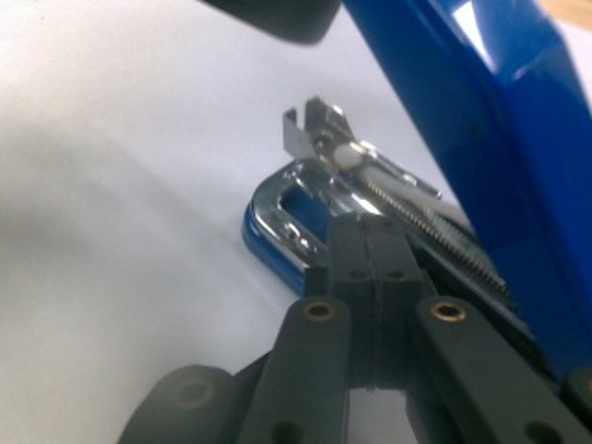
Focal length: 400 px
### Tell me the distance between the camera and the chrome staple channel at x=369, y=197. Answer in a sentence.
The scene depth at the chrome staple channel at x=369, y=197 is 103 mm.

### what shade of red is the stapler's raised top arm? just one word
blue

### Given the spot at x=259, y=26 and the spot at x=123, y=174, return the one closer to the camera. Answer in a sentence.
Of the spot at x=259, y=26 and the spot at x=123, y=174, nearest the camera position is the spot at x=259, y=26.

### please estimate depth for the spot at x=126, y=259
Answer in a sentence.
Seen from the camera, the spot at x=126, y=259 lies at a depth of 140 mm.

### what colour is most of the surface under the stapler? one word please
white

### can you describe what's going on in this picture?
a blue stapler is opened up on a pale surface, with its shiny metal insides and a coiled spring showing. dark gripper fingers reach in from the bottom, right by the stapler. another dark shape pokes in at the top edge.

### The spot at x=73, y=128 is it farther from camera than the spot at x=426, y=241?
yes

